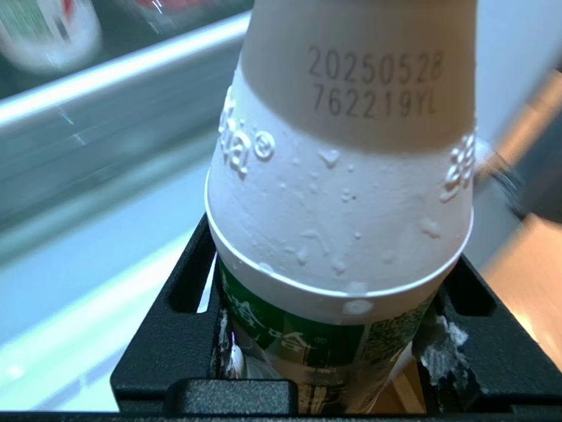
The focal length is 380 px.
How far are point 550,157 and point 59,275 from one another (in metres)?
0.387

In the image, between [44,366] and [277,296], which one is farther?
[44,366]

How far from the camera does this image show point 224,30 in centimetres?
23.1

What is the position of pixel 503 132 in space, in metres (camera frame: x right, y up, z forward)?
(0.200, 0.070, 0.338)

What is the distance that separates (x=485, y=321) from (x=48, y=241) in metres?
0.286

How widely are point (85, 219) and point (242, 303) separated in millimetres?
245

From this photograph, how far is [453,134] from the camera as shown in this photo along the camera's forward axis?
2.43 inches

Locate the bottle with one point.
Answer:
(341,193)

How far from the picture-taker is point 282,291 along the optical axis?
0.072 meters

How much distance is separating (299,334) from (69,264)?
0.786 feet

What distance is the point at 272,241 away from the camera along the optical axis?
0.223 feet

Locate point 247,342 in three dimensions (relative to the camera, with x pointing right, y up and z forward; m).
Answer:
(-0.008, -0.032, 0.093)

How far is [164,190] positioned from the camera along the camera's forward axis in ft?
1.005

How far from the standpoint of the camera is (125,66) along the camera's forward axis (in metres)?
0.208

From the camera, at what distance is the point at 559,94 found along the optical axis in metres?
0.290

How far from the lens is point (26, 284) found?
0.835 feet

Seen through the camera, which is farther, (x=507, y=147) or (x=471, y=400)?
(x=507, y=147)
